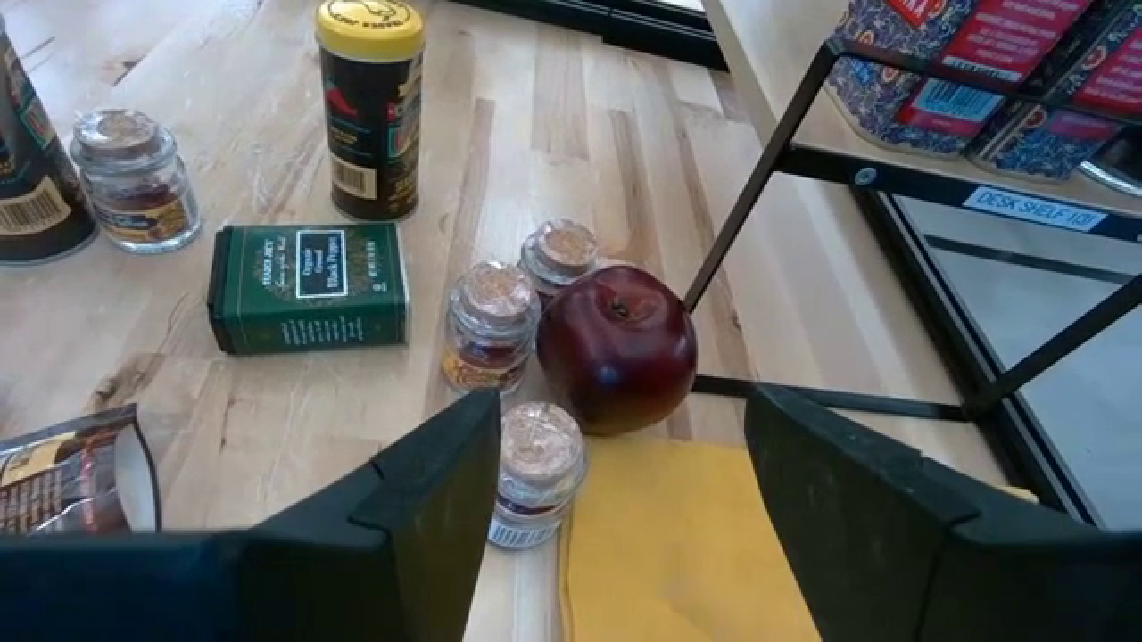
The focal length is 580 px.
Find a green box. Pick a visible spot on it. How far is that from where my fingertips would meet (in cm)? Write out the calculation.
Where the fingertips would meet: pixel (625, 415), depth ≈ 10.9 cm
Green box: pixel (307, 293), depth ≈ 25.1 cm
Ahead = object depth − fingertip depth = 25.1 − 10.9 = 14.2 cm
Right of the fingertips ≈ -12.4 cm
Down from the fingertips ≈ -2.9 cm
Distance = √(ahead² + right² + down²) = √(14.2² + (-12.4)² + (-2.9)²) = 19.1 cm
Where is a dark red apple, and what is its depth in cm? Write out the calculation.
Position in the image: (616, 345)
Opposite edges: (582, 278), (654, 421)
Apparent size = √((654 − 582)² + (421 − 278)²) = 160 px
Real size ≈ 6.7 cm
Distance = focal length × real size ÷ apparent size = 580 × 6.7 ÷ 160 = 24.3 cm
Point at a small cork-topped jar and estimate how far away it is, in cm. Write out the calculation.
Position in the image: (493, 302)
Opposite edges: (448, 322), (533, 332)
Apparent size = √((533 − 448)² + (332 − 322)²) = 86 px
Real size ≈ 3.6 cm
Distance = focal length × real size ÷ apparent size = 580 × 3.6 ÷ 86 = 24.3 cm
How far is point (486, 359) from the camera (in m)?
0.25
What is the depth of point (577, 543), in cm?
23.3
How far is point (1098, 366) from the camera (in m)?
1.71
